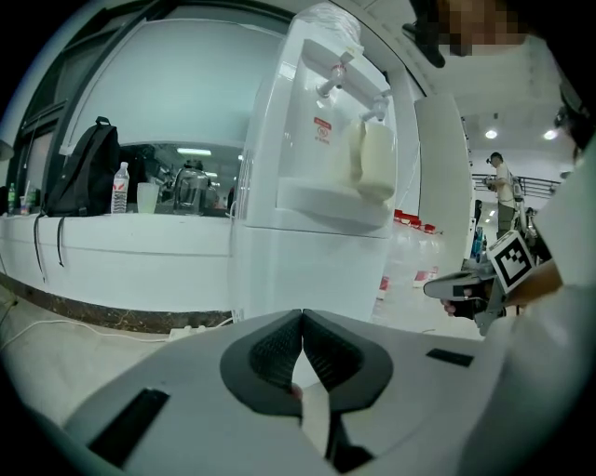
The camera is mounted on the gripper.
Query: In terms of depth, which comes first from the camera: the surface at [213, 321] or the surface at [350, 156]?
Result: The surface at [350, 156].
Query: Estimate how far from the lens the surface at [205, 241] is.
Result: 36 cm.
Query: Which one is more distant from the lens: the surface at [408, 177] or the surface at [200, 320]?
Result: The surface at [408, 177].
Query: how far away is the surface at [260, 337] from the camera in this shot
Result: 7 cm.
